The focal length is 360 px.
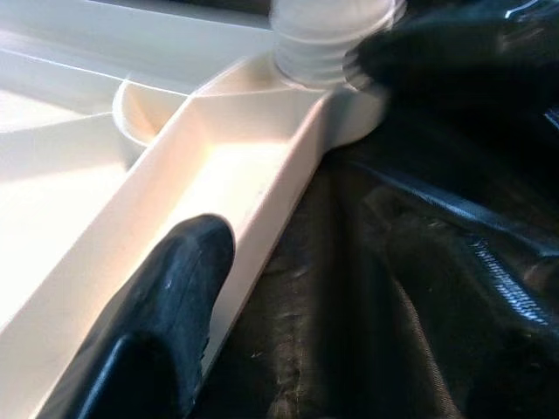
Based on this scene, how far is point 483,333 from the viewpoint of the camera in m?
0.063

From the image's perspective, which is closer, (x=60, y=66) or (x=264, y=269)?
(x=264, y=269)

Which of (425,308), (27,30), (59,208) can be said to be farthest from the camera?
(27,30)

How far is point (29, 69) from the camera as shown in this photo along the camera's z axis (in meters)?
0.184

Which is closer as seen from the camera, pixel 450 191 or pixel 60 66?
pixel 450 191

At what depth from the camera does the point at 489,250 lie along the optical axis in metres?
0.070

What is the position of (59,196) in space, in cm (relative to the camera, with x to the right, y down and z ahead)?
(-9.5, -0.5, 14.9)

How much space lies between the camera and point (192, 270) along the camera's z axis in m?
0.071

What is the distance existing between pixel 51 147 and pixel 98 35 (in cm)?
7.8

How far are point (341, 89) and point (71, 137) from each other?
0.404 ft

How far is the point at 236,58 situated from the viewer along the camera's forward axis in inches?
6.84

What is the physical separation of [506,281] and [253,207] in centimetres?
7.6

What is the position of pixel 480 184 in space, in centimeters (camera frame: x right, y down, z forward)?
(7.5, -0.9, 13.4)

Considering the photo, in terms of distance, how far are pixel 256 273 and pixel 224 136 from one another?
63mm

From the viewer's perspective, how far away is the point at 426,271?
0.270 feet

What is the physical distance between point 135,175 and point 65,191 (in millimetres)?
44

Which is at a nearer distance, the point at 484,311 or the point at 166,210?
the point at 484,311

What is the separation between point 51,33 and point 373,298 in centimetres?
23.2

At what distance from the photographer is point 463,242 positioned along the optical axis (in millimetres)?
72

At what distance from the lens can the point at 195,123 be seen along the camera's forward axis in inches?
5.88

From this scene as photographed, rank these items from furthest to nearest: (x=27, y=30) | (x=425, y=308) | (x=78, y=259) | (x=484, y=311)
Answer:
(x=27, y=30), (x=78, y=259), (x=425, y=308), (x=484, y=311)

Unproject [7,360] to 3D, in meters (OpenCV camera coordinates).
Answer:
(-0.075, 0.042, 0.096)

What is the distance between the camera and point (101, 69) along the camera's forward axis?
7.60 inches
